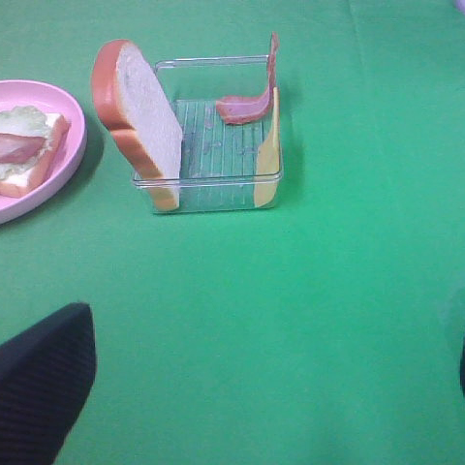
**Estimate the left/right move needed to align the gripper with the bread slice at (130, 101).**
Left: 115 millimeters

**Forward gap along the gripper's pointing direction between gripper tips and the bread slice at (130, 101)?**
298 millimeters

